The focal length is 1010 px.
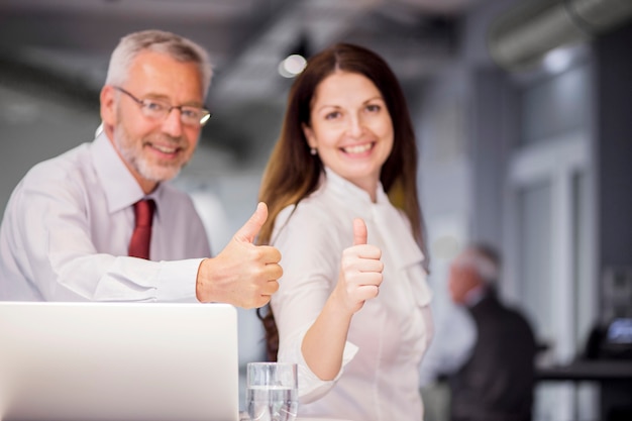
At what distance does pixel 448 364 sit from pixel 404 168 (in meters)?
4.30

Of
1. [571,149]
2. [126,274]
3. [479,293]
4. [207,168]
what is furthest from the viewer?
[571,149]

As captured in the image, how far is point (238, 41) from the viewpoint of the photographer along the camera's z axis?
3.69 meters

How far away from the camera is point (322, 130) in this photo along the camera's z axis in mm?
2742

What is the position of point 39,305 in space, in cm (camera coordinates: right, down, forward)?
(-51, 17, 186)

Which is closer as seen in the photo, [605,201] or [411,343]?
[411,343]

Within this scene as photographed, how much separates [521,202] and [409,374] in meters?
7.02

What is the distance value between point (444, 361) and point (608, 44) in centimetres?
251

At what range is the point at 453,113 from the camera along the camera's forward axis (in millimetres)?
10562

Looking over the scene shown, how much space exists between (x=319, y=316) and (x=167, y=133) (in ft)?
2.48

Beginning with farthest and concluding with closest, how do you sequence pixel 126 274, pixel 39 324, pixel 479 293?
pixel 479 293 > pixel 126 274 > pixel 39 324

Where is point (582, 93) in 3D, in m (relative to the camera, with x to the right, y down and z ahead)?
(2.21, -0.97, 8.40)

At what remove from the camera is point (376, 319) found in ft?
8.64

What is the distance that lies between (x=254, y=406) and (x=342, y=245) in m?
0.80

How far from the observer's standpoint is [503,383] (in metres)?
5.95

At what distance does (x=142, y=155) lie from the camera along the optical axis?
2730 mm

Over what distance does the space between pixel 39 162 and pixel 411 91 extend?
345 inches

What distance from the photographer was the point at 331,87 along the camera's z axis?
9.02 ft

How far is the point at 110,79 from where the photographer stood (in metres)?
2.77

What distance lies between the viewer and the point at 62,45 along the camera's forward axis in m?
3.00

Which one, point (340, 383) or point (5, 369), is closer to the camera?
point (5, 369)

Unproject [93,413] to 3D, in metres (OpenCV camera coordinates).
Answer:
(-0.42, 0.38, 1.90)
